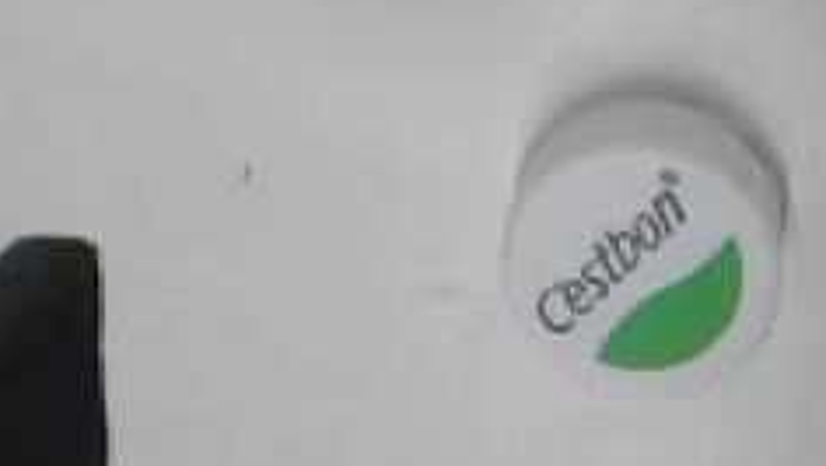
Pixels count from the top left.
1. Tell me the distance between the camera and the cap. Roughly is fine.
around 19 cm
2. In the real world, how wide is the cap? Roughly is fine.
around 3 cm
